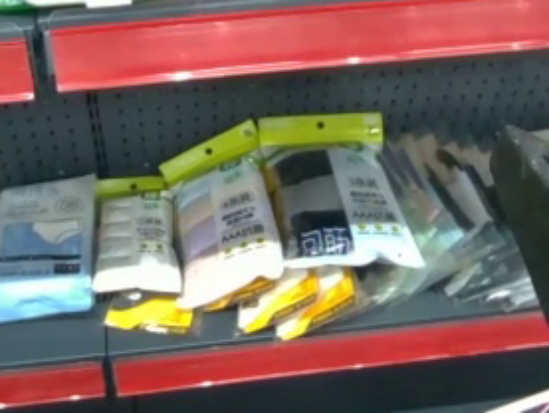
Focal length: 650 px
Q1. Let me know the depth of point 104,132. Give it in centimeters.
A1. 82.3 centimeters

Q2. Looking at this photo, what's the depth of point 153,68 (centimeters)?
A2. 42.2 centimeters

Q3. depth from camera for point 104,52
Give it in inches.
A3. 16.3 inches

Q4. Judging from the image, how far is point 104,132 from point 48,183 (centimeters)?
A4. 9.7 centimeters

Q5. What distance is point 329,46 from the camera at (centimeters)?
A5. 44.7 centimeters

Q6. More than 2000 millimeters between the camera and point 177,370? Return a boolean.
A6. False

